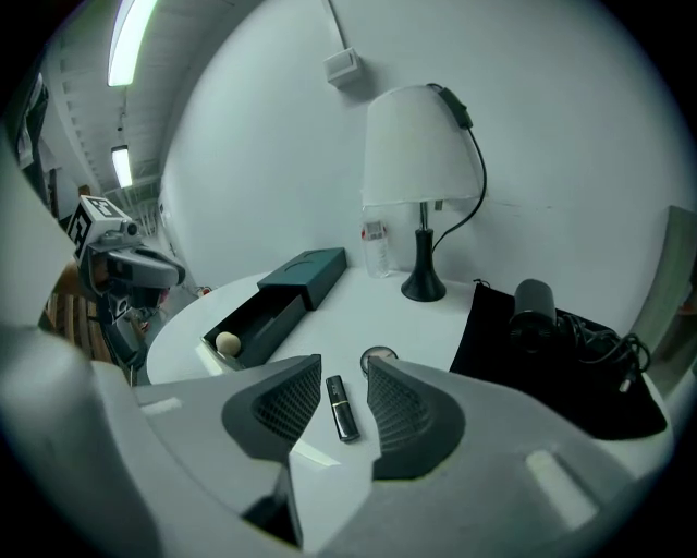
range to the lipstick seen at column 342, row 408 = 152 mm
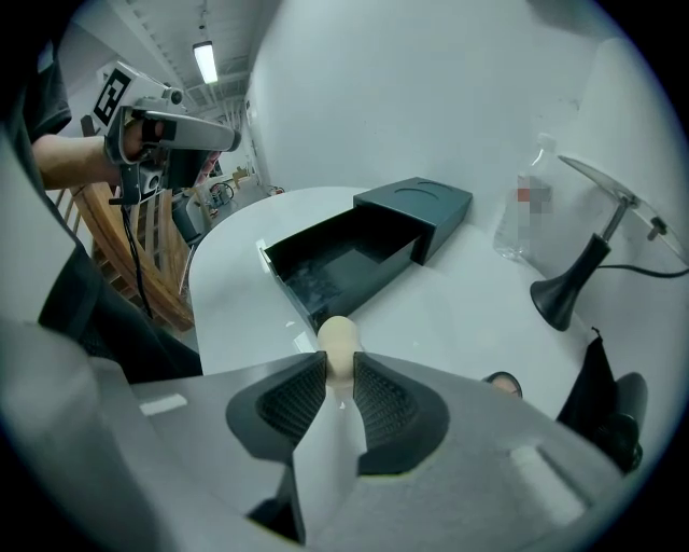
range to the beige egg-shaped makeup sponge seen at column 338, row 343 = 117 mm
